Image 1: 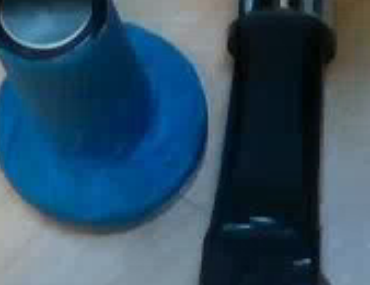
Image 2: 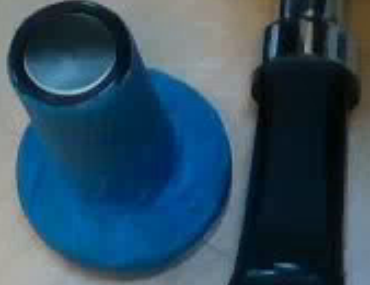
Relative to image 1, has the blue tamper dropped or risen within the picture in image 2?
dropped
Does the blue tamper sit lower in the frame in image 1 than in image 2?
no
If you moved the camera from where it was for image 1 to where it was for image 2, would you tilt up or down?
up
